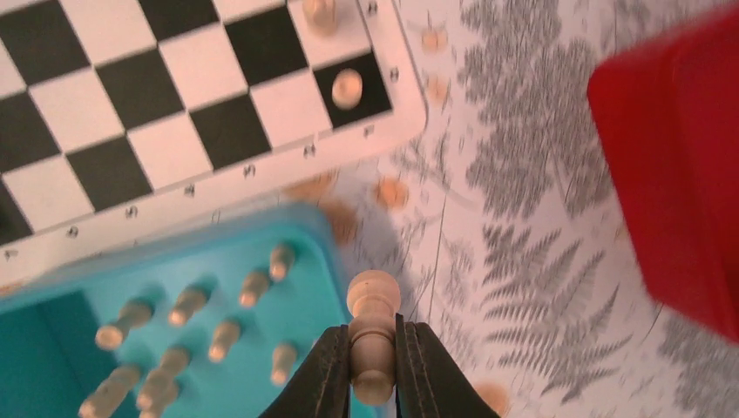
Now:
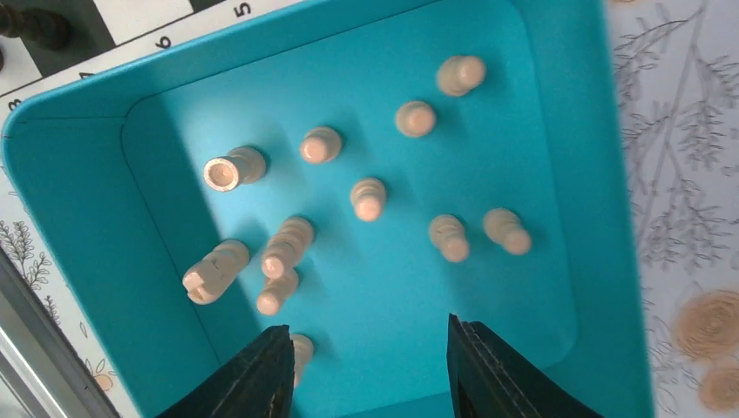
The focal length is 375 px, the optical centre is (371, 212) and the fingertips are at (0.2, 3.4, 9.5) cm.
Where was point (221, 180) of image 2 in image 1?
[110, 340]
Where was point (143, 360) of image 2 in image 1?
out of view
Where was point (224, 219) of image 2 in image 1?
[119, 350]
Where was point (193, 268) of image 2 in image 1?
[87, 400]
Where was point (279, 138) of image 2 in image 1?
[161, 291]
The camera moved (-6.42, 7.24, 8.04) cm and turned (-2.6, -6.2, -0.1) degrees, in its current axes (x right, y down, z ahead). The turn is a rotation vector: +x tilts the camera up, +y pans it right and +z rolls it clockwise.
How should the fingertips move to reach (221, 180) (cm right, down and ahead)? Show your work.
Same point in image 1: (110, 340)
Lens distortion: small
Corrected for the turn = (110, 340) rotated by (2.6, 6.2, 0.1) degrees = (169, 313)
Shift in y = 313 − 180 = 133 px
Pixels from centre = 313 − 212 = 101 px
Depth = (focal length × move down − pixels from centre × move ahead) / shift = (375 × 7.24 − 101 × 8.04) / 133 = (2715 − 812.04) / 133 = 1902.96 / 133 = 14.3 cm
Right of the camera = (x − centre x) × depth / focal length = (221 − 371) × 14.3 / 375 = -5.7 cm
Down from the camera = (y − centre y) × depth / focal length = (180 − 212) × 14.3 / 375 = -1.2 cm
Offset = (right, down, depth) − fingertips = (-5.7, -1.2, 14.3) − (0.2, 3.4, 9.5) = (-5.9, -4.6, 4.8) cm
Between the fingers? no
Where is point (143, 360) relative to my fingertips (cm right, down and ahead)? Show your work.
Same point in image 1: out of view, so can't triangulate
Depth ≈ 14.5 cm
Right of the camera = (x − centre x) × depth / focal length = (143 − 371) × 14.5 / 375 = -8.8 cm
Down from the camera = (y − centre y) × depth / focal length = (360 − 212) × 14.5 / 375 = 5.7 cm
Offset = (right, down, depth) − fingertips = (-8.8, 5.7, 14.5) − (0.2, 3.4, 9.5) = (-9.0, 2.3, 5.0) cm
Between the fingers? no
